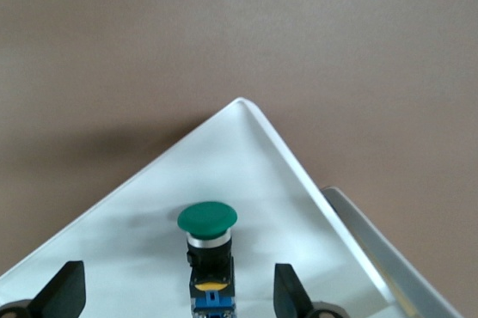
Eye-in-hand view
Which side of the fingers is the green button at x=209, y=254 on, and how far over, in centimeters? Should be 1.4 cm right.
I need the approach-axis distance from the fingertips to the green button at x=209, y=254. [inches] I'd say 1.8 in.
